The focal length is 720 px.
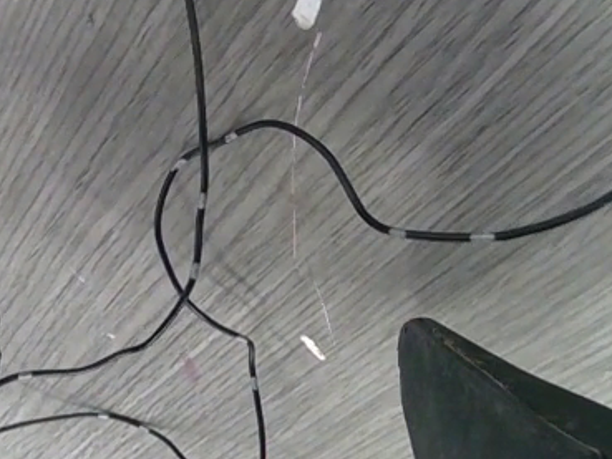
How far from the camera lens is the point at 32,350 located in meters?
0.195

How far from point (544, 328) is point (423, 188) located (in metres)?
0.042

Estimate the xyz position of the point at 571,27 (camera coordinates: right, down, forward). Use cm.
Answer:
(4.2, -3.3, 12.3)

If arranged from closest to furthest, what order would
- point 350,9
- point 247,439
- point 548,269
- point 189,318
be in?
point 350,9 < point 548,269 < point 189,318 < point 247,439

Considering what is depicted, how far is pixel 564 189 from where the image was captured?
0.139 m

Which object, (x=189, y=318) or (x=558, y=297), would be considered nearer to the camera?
(x=558, y=297)

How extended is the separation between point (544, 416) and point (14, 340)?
0.151 meters

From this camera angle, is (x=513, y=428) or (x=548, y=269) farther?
(x=548, y=269)

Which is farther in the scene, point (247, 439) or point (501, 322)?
point (247, 439)

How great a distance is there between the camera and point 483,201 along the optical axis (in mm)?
143

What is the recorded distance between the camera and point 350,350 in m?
0.172

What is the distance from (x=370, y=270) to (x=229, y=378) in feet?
0.174

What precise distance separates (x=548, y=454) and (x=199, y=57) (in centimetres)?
9.1

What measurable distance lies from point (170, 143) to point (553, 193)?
0.075 m

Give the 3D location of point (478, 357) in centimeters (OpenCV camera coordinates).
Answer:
(2.8, 2.1, 12.1)

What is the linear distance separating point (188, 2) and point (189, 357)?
9.2 cm

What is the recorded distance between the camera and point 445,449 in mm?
125

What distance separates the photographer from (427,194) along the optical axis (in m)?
0.145

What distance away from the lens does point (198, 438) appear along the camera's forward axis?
0.664 feet

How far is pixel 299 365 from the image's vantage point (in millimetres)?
178

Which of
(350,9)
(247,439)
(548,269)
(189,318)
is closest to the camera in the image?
(350,9)

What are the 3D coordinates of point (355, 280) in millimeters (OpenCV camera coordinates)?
(10, 11, 160)

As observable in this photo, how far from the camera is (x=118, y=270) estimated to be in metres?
0.172
